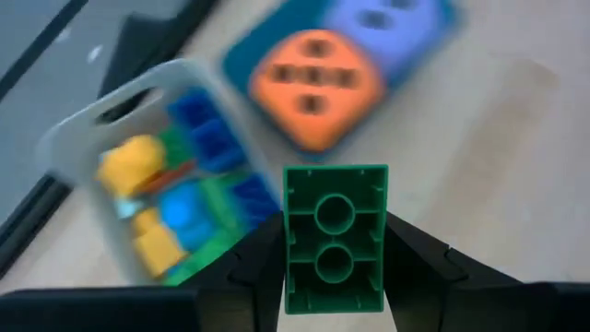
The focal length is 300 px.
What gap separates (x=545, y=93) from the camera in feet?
0.99

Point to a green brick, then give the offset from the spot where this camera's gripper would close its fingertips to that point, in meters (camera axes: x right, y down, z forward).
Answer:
(336, 237), offset (0.002, 0.002, -0.019)

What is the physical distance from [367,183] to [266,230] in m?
0.03

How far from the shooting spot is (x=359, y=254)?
88mm

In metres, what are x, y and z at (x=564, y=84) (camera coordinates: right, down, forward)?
(0.274, -0.087, 0.303)

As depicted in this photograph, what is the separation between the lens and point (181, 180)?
0.859 feet

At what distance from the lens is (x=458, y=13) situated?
1.054ft

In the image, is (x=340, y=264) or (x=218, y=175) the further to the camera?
(x=218, y=175)

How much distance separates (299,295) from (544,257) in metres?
0.29

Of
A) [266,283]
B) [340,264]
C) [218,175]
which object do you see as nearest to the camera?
[266,283]

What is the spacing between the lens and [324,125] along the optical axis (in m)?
0.22

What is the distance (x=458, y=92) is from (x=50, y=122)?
434 mm

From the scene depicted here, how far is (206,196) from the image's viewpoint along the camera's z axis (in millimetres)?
253

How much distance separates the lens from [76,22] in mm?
341

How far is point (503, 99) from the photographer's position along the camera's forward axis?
303 mm

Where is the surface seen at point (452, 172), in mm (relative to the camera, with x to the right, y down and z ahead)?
(152, 4, 291)

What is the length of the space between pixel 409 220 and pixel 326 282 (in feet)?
0.70

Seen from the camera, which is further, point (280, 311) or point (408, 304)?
point (280, 311)
